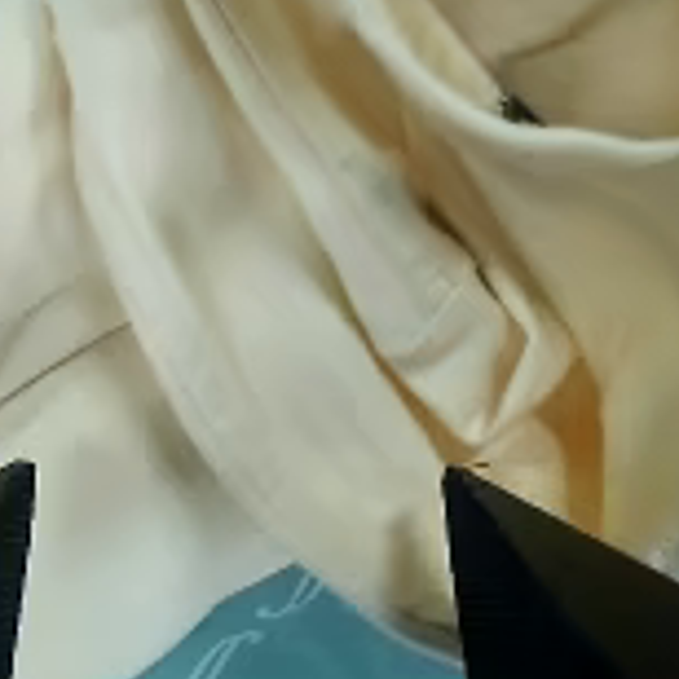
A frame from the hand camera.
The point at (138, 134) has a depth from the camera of 20.5 centimeters.
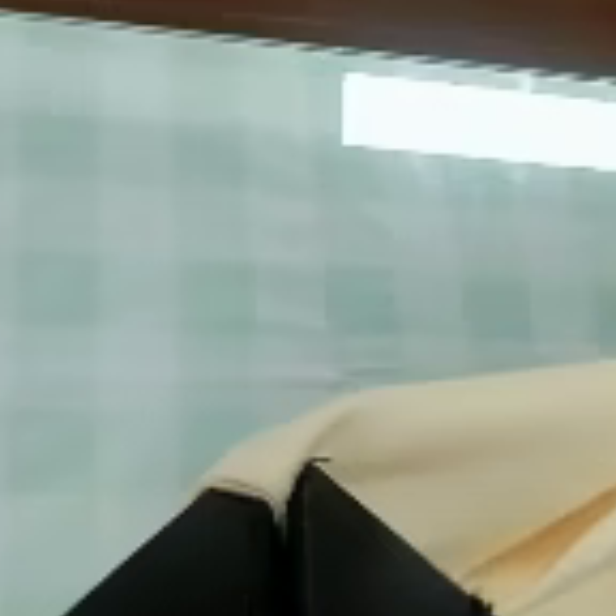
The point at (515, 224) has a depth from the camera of 58.0 centimeters.
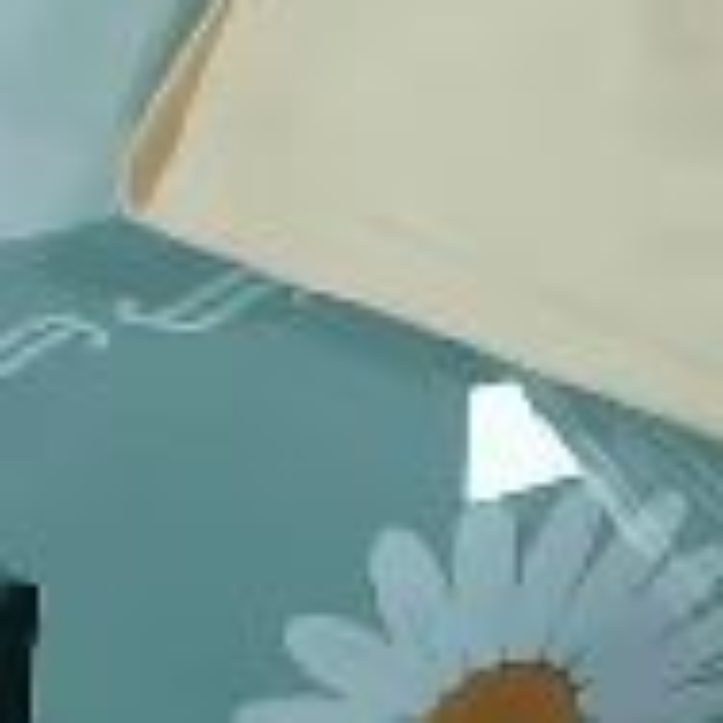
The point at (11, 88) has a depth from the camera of 27.9 centimeters.
